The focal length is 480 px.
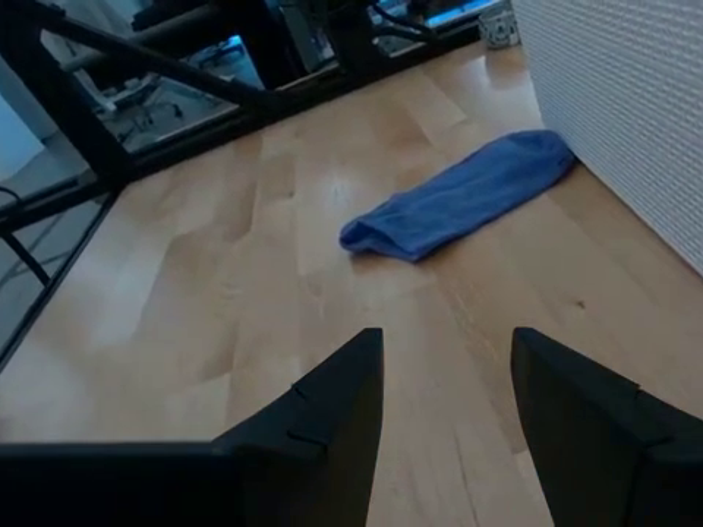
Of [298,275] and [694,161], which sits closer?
[694,161]

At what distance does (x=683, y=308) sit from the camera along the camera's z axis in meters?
0.20

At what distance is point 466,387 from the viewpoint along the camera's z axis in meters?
0.21

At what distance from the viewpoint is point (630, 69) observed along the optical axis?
0.20 m

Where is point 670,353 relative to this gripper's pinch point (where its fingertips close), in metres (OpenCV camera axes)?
(0.112, 0.019, 0.078)

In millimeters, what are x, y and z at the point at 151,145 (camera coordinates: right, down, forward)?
(-264, -157, 665)

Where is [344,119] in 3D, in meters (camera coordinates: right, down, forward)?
(-0.006, -0.171, 0.569)

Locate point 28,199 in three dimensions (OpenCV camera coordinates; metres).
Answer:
(-0.450, -0.089, 0.714)

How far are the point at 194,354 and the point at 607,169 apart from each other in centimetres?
28.5

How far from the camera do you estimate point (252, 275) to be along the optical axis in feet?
1.21

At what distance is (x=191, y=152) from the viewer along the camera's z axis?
26.08 inches

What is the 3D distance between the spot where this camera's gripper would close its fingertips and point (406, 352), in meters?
0.14

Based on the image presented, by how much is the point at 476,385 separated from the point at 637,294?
90 millimetres

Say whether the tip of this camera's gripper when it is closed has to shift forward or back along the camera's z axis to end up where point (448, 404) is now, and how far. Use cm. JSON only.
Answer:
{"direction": "forward", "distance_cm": 10.4}

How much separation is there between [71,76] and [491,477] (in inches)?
25.09

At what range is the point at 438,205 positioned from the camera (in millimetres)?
335

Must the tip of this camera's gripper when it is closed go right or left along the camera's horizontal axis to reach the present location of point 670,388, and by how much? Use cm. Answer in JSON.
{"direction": "right", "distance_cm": 10.4}

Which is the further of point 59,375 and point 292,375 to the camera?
point 59,375

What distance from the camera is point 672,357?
18.4 centimetres

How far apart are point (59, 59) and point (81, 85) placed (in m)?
0.04

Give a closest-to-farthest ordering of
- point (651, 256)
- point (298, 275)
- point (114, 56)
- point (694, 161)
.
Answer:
point (694, 161)
point (651, 256)
point (298, 275)
point (114, 56)

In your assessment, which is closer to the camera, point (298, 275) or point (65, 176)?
point (298, 275)

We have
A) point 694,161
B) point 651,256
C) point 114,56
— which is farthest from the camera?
point 114,56

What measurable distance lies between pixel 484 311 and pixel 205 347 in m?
0.18

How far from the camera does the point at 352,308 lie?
0.29 meters

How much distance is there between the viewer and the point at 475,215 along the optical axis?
31.2 centimetres

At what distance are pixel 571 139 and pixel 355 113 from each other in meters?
0.31
